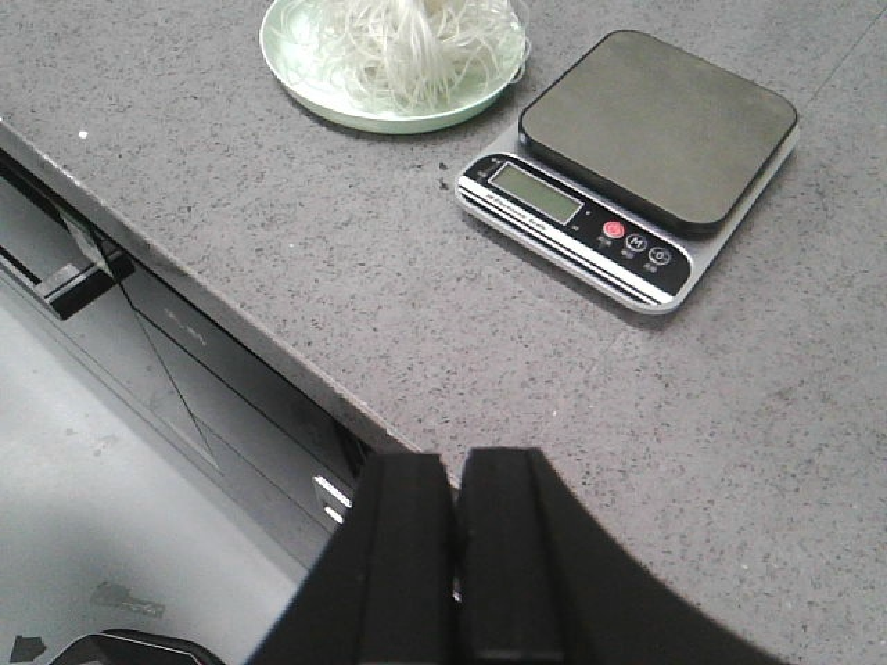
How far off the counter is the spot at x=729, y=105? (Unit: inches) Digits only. 1.4
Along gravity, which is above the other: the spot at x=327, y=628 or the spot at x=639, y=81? spot at x=327, y=628
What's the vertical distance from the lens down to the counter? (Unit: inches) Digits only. 12.0
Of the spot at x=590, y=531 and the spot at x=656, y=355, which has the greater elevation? spot at x=590, y=531
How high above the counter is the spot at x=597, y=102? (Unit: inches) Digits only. 1.4
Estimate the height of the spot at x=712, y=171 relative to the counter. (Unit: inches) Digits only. 1.4
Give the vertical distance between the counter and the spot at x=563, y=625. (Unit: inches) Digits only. 8.8
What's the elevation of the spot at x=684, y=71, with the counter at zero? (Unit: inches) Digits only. 1.5
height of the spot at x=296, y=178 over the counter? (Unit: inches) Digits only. 0.0
